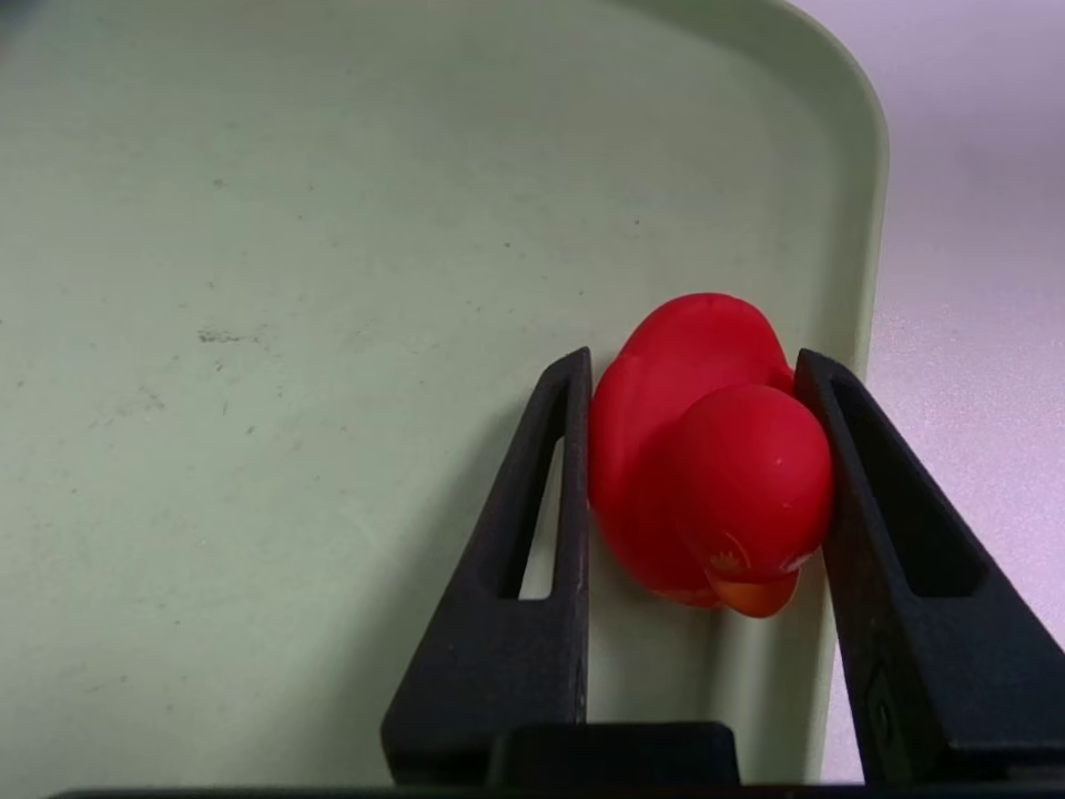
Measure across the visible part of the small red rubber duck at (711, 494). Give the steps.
Actual span ≈ 5.1 cm
Edge pixels: (711, 293), (711, 606)
Span in the image = 606 - 293 = 313 px
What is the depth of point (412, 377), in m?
0.132
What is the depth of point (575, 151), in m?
0.154
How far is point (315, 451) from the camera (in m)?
0.124
